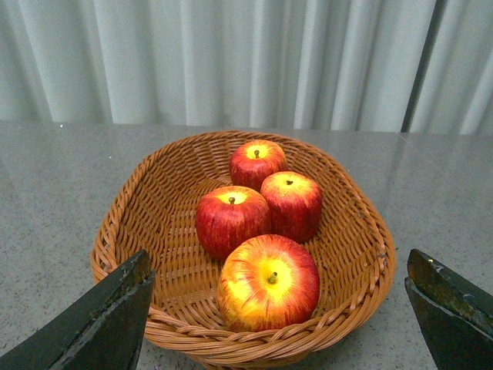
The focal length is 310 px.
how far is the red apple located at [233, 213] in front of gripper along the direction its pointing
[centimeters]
13.7 centimeters

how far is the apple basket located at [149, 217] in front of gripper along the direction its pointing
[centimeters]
18.5 centimeters

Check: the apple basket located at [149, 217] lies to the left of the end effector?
Yes

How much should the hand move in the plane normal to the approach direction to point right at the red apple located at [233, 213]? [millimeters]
19 millimeters left; 78 millimeters down

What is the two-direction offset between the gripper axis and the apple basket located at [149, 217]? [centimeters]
10.9 centimeters left; 11.6 centimeters down

